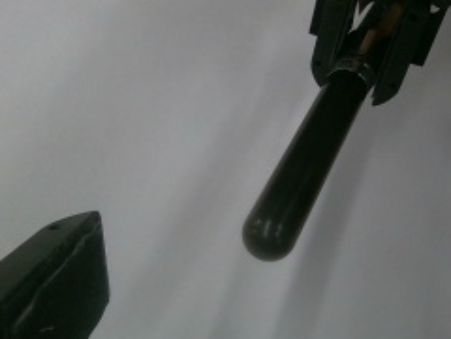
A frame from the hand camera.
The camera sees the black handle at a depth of 12.1 centimeters.
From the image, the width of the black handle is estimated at 1.5 centimeters.
